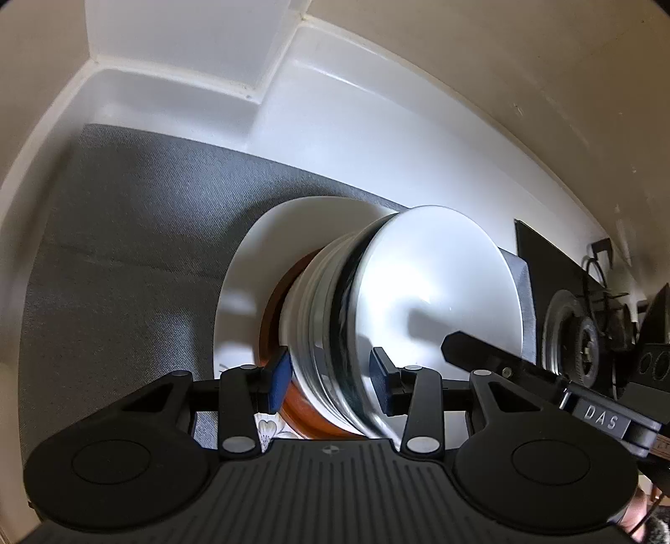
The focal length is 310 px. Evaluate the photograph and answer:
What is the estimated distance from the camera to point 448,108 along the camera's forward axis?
1.083 feet

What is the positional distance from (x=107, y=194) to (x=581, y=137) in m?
0.55

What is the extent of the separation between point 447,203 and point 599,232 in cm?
47.2

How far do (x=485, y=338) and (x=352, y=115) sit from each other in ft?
0.85

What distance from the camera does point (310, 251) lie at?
0.22 meters

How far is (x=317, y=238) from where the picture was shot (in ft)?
0.72

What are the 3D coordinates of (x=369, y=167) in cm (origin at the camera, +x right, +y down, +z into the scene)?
(3.7, -11.4, 29.7)

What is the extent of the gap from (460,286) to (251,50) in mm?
208

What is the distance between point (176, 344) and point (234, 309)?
0.05 meters

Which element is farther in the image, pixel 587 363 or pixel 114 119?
pixel 587 363

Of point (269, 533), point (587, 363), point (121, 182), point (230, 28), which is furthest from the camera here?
point (587, 363)

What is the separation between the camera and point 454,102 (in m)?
0.32

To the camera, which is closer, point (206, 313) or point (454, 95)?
point (206, 313)

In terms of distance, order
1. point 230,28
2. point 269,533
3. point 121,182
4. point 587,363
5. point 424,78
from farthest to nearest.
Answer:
point 587,363, point 424,78, point 121,182, point 230,28, point 269,533

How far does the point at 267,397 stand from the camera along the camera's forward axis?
0.10 metres

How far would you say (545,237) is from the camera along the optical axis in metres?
0.43

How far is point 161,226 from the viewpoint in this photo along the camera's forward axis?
19.5 cm

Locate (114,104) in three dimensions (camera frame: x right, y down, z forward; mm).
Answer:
(-175, -143, 177)

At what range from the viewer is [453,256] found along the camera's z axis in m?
0.17

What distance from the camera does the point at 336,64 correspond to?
0.960ft

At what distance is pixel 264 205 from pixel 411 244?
0.399 ft

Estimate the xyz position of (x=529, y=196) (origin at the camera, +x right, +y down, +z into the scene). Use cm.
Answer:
(32.4, -14.2, 43.2)

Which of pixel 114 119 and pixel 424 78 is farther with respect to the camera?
pixel 424 78
